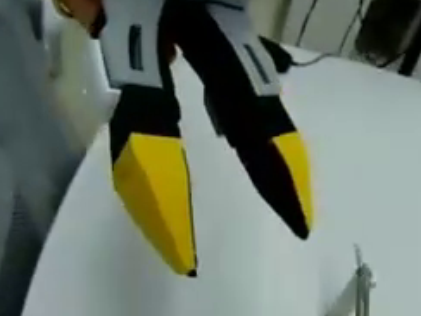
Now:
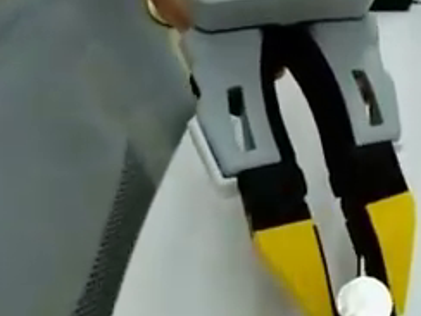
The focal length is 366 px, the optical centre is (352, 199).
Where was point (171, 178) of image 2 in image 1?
[53, 233]
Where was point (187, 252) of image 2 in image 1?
[69, 309]
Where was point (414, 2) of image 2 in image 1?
[294, 64]
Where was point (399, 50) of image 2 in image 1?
hidden
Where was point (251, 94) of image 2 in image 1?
moved
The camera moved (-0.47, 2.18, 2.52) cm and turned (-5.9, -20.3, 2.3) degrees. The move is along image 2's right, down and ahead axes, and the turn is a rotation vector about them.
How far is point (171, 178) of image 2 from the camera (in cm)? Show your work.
Same point in image 1: (53, 233)
Lens distortion: too large to triangulate
Depth by eye ≈ 23.2 cm
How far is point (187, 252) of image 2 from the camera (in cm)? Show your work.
Same point in image 1: (69, 309)
Lens distortion: too large to triangulate
Depth by eye ≈ 20.0 cm
